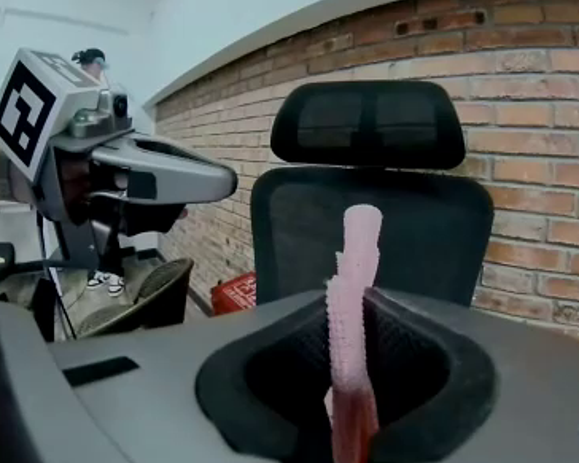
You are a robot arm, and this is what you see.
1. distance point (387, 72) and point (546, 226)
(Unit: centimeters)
About 58.8 centimeters
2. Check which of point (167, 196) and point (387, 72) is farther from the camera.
Point (387, 72)
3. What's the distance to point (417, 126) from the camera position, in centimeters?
About 37.1 centimeters
